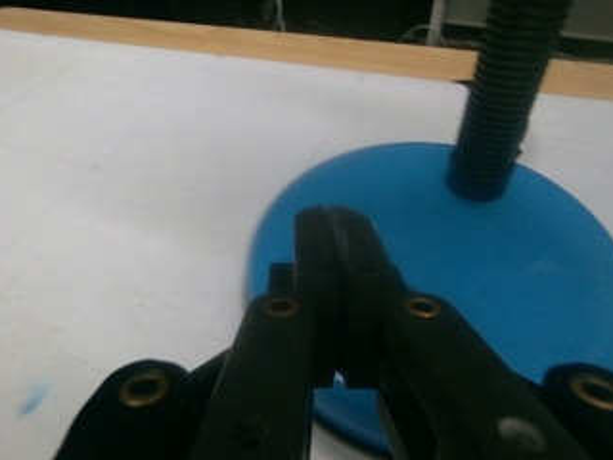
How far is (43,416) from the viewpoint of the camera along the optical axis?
142 mm

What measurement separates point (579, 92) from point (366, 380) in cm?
31.5

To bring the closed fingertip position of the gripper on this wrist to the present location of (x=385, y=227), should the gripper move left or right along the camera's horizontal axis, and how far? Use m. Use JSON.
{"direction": "right", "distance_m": 0.025}

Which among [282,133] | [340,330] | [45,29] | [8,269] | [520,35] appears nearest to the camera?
[340,330]

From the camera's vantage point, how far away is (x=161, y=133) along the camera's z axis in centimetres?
26.3

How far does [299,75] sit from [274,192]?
127mm

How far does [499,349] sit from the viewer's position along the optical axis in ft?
0.414

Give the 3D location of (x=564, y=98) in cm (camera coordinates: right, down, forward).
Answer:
(16.2, -8.3, 26.6)

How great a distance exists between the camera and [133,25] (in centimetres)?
43.4

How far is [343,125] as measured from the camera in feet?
0.841

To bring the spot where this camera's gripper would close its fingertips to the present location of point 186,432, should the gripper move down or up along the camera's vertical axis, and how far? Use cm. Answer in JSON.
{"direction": "down", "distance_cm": 2.1}

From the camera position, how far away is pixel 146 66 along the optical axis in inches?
13.08

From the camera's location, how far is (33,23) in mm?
452

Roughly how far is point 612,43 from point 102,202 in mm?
1774

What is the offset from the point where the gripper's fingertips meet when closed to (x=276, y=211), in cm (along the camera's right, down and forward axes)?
(-1.8, -1.4, 6.0)

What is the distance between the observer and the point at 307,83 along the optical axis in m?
0.295

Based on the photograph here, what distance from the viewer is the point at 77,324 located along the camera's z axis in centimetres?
16.8

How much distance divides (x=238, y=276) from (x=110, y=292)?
0.056 meters

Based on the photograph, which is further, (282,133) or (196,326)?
(282,133)

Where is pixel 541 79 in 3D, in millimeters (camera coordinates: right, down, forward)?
(78, -50, 140)

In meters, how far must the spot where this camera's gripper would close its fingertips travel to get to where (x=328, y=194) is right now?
0.067

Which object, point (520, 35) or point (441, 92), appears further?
point (441, 92)

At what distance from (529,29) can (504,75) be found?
1.5 centimetres

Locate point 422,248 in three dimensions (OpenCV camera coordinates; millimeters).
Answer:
(42, 7, 154)

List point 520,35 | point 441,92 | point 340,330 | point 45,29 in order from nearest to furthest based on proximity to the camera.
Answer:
point 340,330 → point 520,35 → point 441,92 → point 45,29

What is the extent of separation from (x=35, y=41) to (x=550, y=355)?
47.0 cm

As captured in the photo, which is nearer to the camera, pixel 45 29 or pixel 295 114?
pixel 295 114
